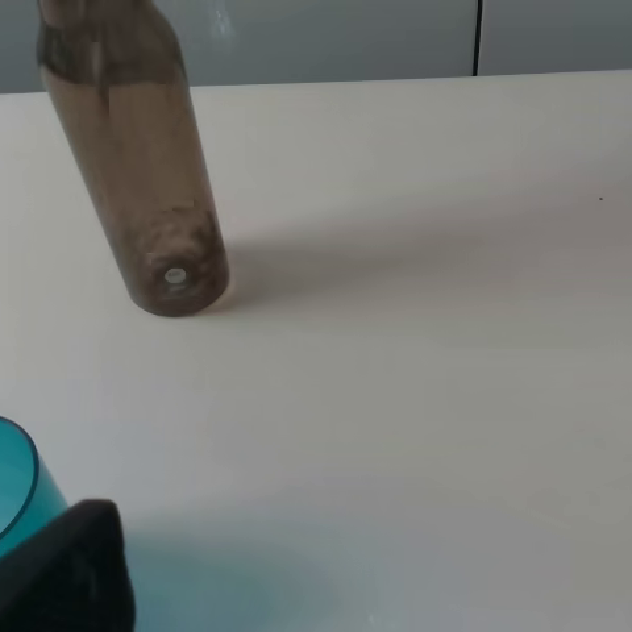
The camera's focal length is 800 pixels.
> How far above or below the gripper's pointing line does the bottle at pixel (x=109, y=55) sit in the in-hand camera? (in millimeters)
up 43
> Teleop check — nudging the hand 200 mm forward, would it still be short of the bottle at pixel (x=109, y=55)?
yes
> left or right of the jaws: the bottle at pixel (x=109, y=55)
left
